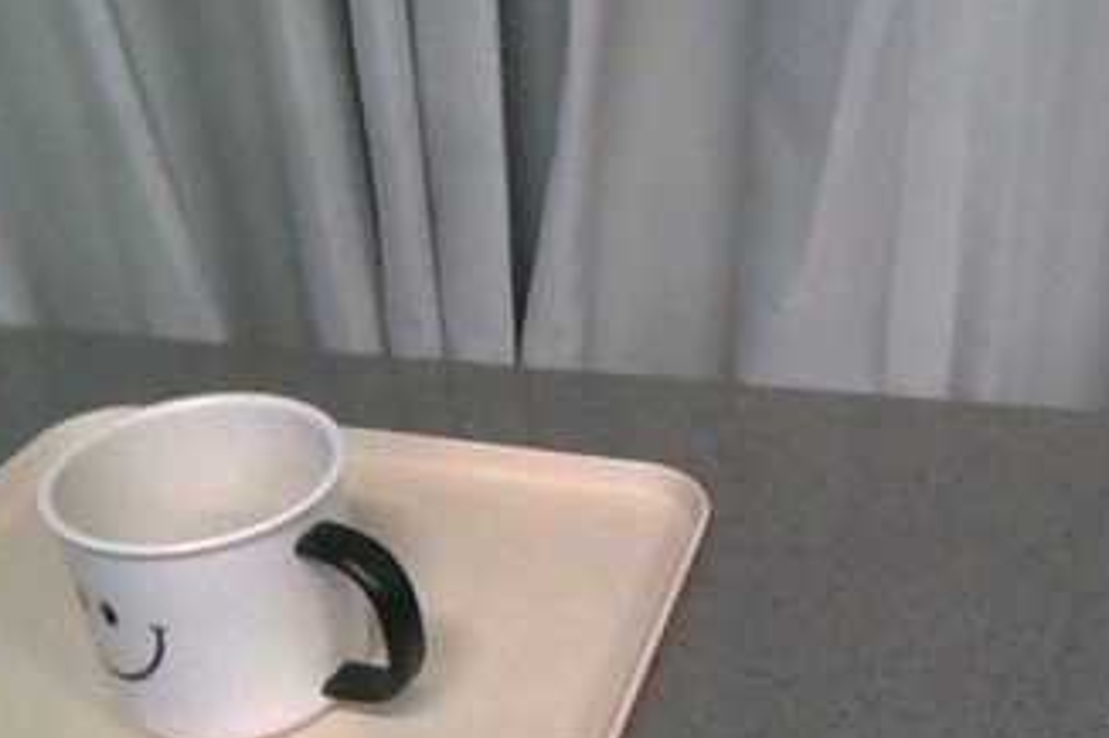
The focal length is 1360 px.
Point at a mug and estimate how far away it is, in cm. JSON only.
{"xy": [192, 569], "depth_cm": 40.0}
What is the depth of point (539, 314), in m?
0.67
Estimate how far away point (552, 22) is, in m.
0.59
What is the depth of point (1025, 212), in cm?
60.6
